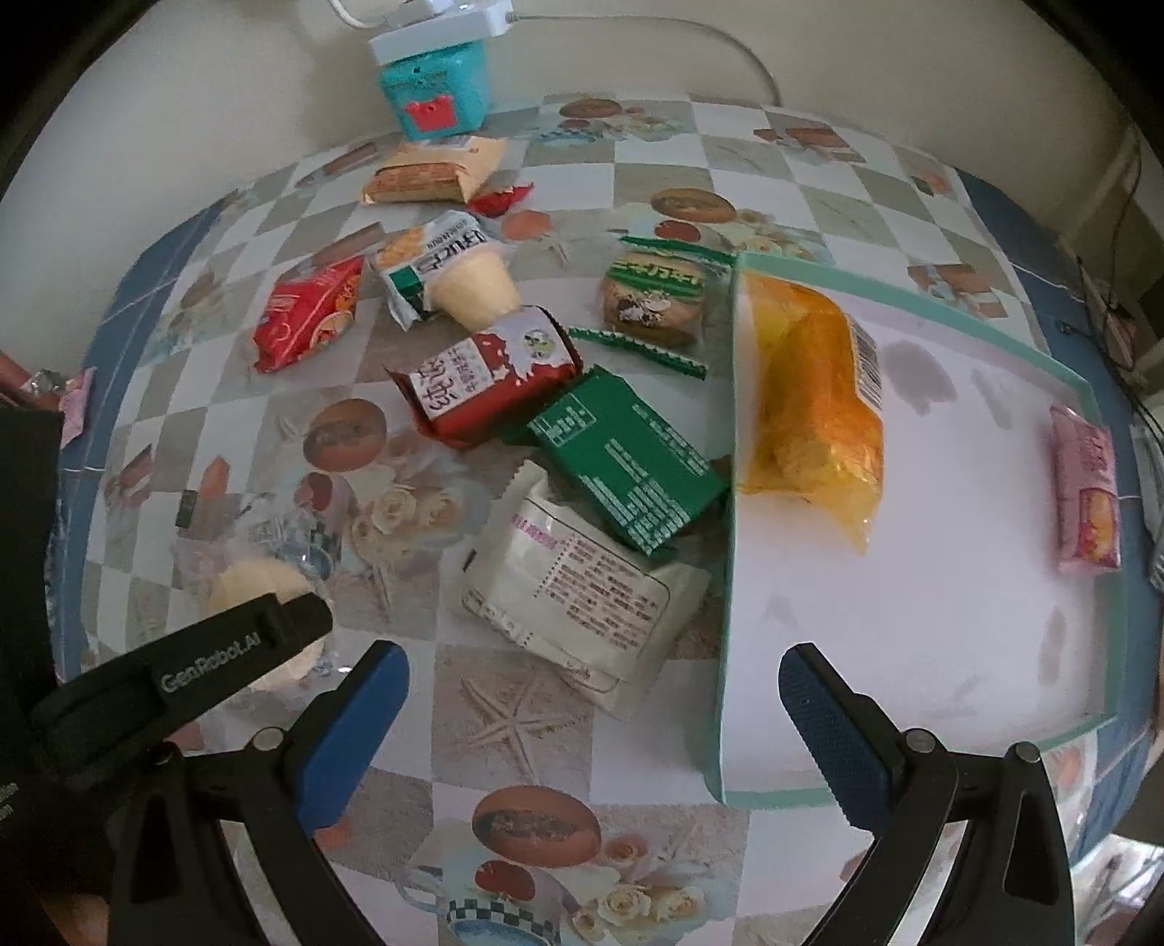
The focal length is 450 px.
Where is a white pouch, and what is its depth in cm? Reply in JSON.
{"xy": [583, 583], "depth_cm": 15.6}
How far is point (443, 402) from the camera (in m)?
0.170
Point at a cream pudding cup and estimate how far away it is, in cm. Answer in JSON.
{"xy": [473, 288], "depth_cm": 17.9}
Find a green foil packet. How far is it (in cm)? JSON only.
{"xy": [626, 466], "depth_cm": 15.8}
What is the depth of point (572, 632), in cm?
15.3
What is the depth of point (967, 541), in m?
0.163
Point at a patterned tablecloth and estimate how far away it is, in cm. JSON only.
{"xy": [510, 721], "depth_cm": 16.1}
